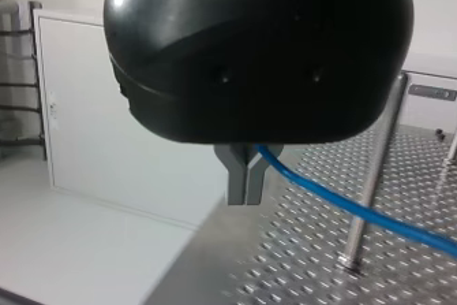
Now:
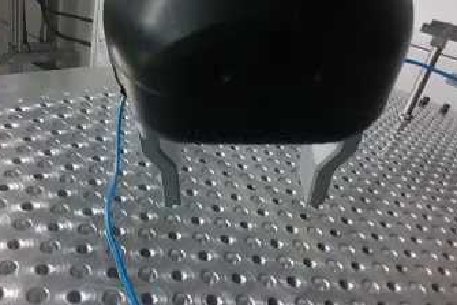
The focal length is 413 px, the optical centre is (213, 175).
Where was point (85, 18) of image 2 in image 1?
[19, 84]
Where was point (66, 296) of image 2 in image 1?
out of view
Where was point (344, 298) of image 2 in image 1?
out of view
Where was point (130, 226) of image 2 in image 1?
out of view
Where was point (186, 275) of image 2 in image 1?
out of view
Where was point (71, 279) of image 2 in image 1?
out of view
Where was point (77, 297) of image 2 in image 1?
out of view
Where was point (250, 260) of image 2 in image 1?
out of view
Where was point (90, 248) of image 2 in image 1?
out of view
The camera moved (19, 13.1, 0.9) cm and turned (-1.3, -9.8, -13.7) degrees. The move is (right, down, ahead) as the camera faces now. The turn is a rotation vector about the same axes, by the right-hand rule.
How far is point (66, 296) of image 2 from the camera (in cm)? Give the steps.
In image 1: out of view, so can't triangulate
Estimated depth ≈ 16.3 cm
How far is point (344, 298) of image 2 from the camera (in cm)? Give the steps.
In image 1: out of view, so can't triangulate
Estimated depth ≈ 19.9 cm
